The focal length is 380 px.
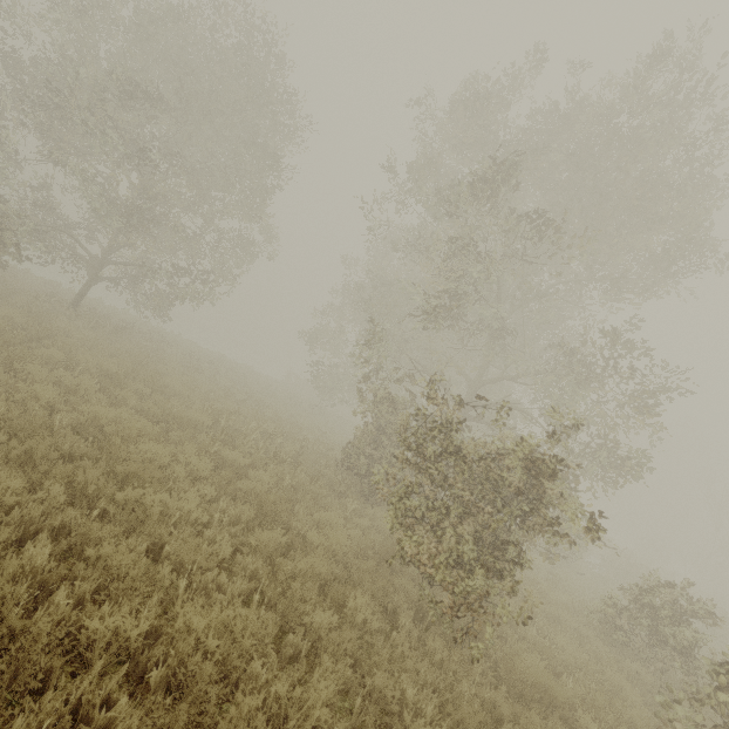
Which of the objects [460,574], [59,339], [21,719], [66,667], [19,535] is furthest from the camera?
[59,339]

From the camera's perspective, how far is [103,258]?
17.4 m

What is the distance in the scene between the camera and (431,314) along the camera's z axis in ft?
36.5

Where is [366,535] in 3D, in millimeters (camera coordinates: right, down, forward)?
(38, 3853, 8404)

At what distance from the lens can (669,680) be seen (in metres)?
8.77

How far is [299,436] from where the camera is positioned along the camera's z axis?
598 inches

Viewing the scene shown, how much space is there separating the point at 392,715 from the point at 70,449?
19.2 feet

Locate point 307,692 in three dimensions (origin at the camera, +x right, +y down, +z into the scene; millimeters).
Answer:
(-554, 3190, 3615)

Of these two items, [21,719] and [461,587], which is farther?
[461,587]

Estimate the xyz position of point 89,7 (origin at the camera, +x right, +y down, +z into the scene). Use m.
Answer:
(-9.46, -12.26, 13.10)

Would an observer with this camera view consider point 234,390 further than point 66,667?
Yes

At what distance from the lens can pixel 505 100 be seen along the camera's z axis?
1496cm

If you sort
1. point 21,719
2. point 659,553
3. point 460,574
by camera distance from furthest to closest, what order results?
point 659,553, point 460,574, point 21,719

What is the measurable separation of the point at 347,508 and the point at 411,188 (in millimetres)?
11640

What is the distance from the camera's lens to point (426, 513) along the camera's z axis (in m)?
6.17

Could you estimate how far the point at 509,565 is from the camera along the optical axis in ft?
18.2

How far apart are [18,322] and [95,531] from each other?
10.2 m

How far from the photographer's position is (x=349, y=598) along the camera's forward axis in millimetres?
5220

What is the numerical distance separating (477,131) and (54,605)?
15705 millimetres

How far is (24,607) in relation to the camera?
317 centimetres

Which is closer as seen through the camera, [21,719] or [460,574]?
[21,719]

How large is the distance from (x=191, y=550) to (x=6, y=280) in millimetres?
19074

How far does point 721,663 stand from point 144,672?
7.70m
